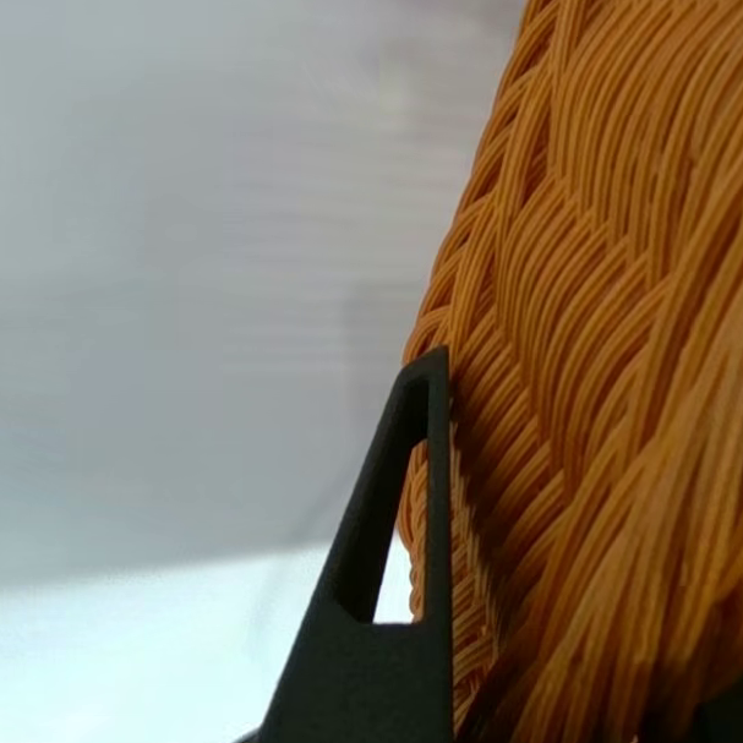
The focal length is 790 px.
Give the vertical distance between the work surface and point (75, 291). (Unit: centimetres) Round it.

0 centimeters

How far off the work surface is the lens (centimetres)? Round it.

18 centimeters

